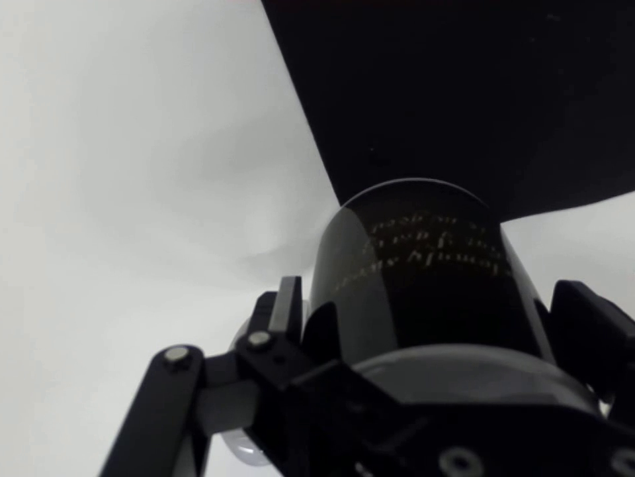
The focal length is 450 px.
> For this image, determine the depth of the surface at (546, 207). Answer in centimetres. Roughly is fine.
About 19cm.
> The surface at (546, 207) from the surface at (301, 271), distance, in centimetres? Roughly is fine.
About 11cm.
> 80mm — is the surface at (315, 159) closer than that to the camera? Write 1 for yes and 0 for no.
0
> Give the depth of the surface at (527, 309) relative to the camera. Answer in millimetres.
About 131mm.
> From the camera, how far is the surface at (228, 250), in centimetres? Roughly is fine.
About 22cm.
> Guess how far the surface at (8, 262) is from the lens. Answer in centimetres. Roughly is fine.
About 23cm.
